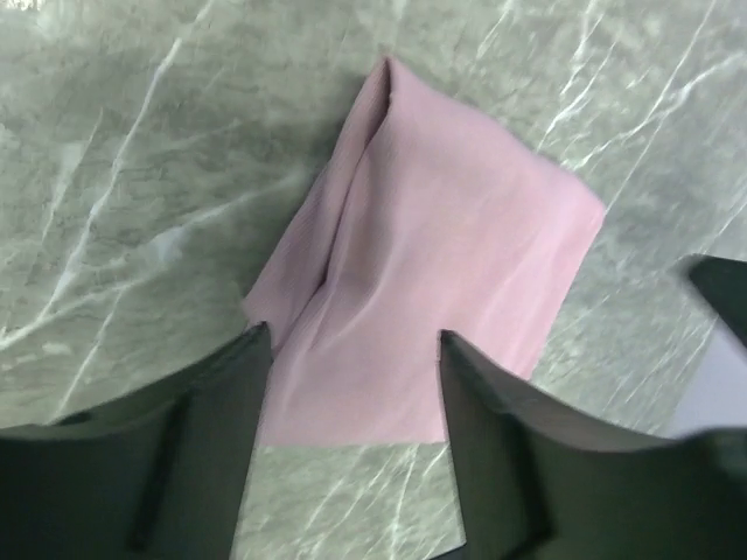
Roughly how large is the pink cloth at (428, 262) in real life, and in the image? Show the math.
Real size ≈ 18.2 cm
Endpoints: (328, 445), (503, 128)
Size in the image = √((503 - 328)² + (445 - 128)²) = 362 px
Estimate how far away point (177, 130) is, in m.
0.17
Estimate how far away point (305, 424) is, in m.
0.23
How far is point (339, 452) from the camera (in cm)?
28.3
